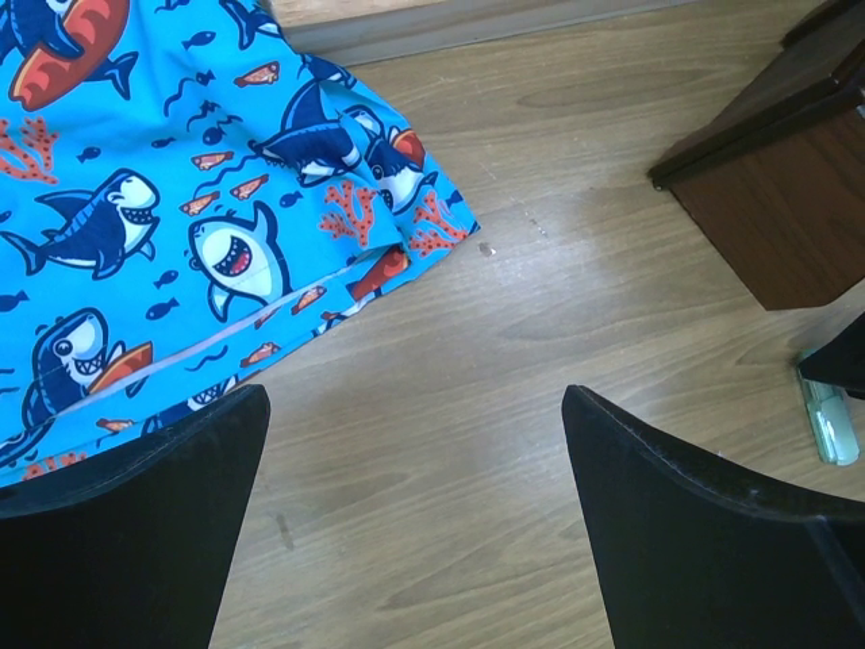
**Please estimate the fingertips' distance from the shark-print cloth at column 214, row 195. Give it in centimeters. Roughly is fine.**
approx 23 centimeters

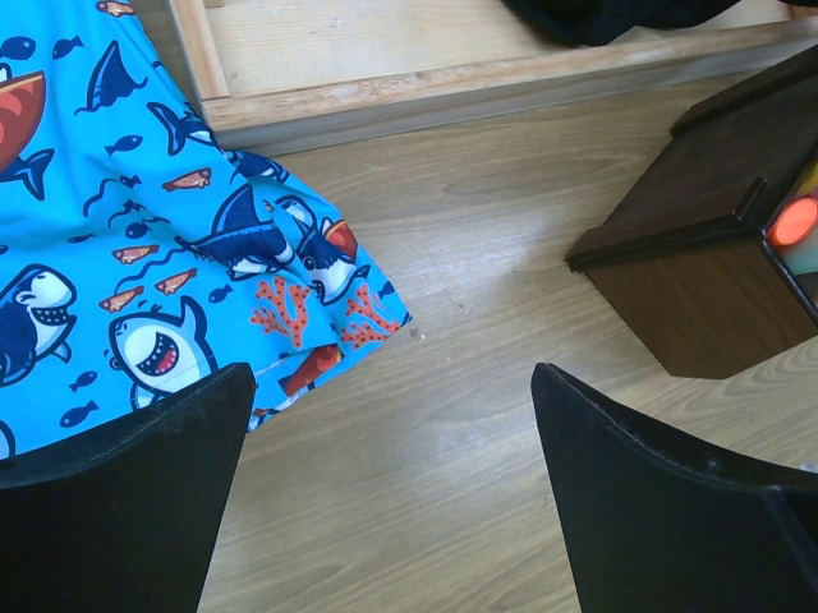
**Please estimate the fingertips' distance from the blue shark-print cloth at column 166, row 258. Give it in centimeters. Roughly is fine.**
approx 20 centimeters

